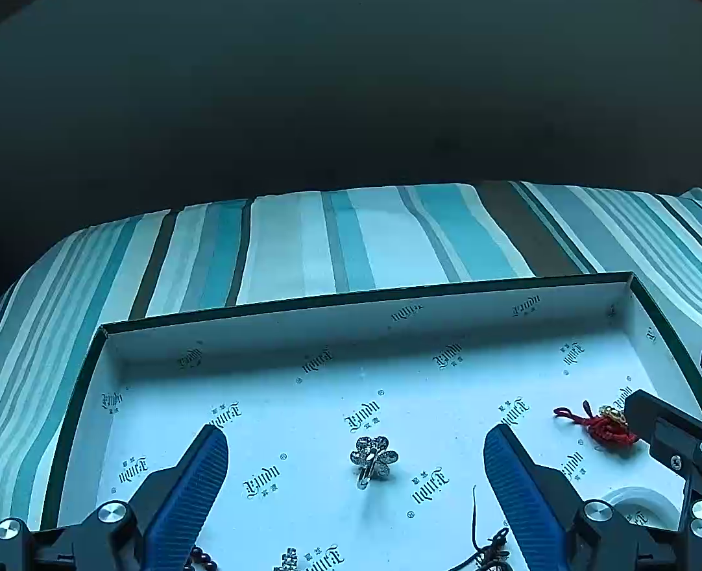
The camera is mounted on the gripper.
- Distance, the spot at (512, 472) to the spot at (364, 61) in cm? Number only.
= 54.3
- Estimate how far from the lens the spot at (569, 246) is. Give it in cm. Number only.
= 31.2
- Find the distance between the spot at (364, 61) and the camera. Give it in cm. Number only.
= 49.3
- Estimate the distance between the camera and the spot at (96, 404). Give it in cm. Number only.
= 17.8
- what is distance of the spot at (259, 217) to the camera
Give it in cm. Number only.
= 34.8
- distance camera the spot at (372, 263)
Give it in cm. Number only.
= 27.6
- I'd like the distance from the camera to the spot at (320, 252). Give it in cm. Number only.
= 28.9
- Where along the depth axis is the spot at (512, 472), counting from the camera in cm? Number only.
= 8.7
